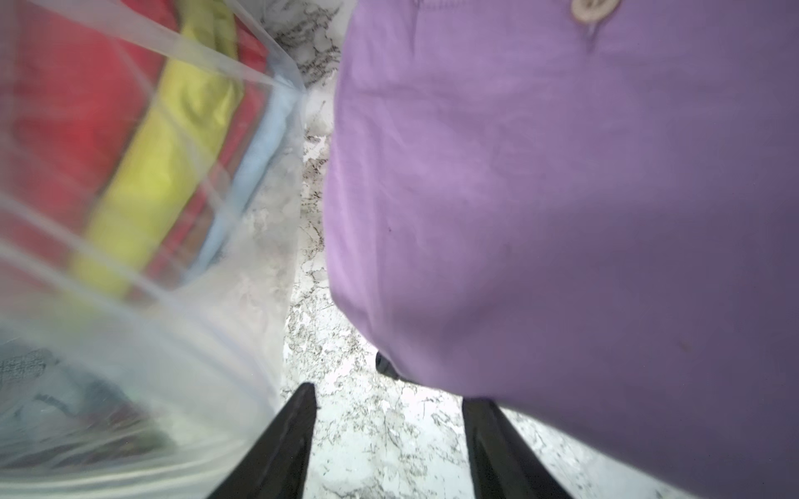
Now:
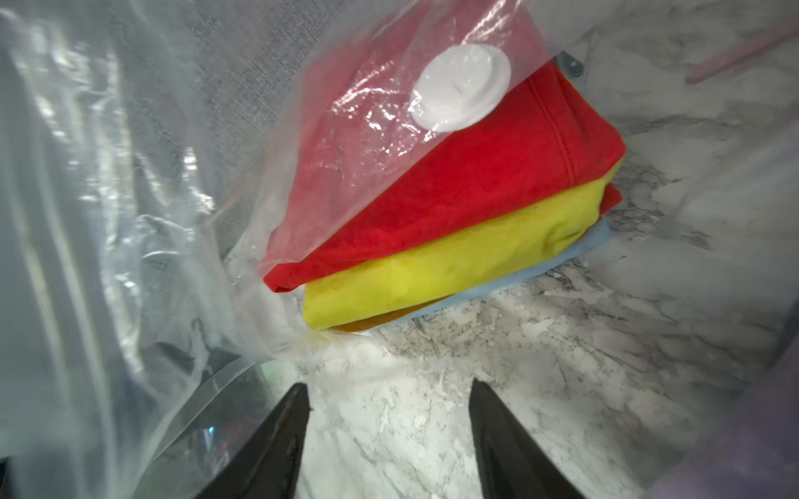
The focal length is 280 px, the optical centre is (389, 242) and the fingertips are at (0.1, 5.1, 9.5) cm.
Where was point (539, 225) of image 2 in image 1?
[169, 101]
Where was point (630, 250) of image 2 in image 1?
[327, 94]
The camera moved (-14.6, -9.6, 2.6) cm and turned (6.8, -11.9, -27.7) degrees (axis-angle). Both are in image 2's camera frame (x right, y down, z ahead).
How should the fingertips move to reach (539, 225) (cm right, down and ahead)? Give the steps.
In image 1: (169, 101)
Lens distortion: small
Corrected for the turn = (169, 101) rotated by (-6.8, 11.9, 27.7) degrees = (325, 92)
Disparity in x = 325 - 539 = -214 px
Pixels from centre = 325 - 389 = -64 px
Depth = (focal length * move right - pixels from centre * move ahead) / disparity = (280 * (-14.6) - (-64) * 2.6) / (-214) = (-4088 - (-166.4)) / (-214) = -3921.6 / (-214) = 18.3 cm
Right of the camera = (x - centre x) * depth / focal length = (539 - 389) * 18.3 / 280 = 9.8 cm
Down from the camera = (y - centre y) * depth / focal length = (225 - 242) * 18.3 / 280 = -1.1 cm
Offset = (right, down, depth) - fingertips = (9.8, -1.1, 18.3) - (0.1, 5.1, 9.5) = (9.7, -6.2, 8.8) cm
If I closed now, would that point be between the fingertips? no
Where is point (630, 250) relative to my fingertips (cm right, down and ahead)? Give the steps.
In image 1: (327, 94)
Lens distortion: small
Corrected for the turn = (327, 94) rotated by (-6.8, 11.9, 27.7) degrees = (449, 135)
Disparity in x = 449 - 630 = -181 px
Pixels from centre = 449 - 389 = 60 px
Depth = (focal length * move right - pixels from centre * move ahead) / disparity = (280 * (-14.6) - 60 * 2.6) / (-181) = (-4088 - 156) / (-181) = -4244 / (-181) = 23.4 cm
Right of the camera ~ 20.3 cm
Down from the camera ~ 0.7 cm
Offset = (right, down, depth) - fingertips = (20.3, 0.7, 23.4) - (0.1, 5.1, 9.5) = (20.2, -4.4, 13.9) cm
If I closed now, would that point be between the fingertips? no
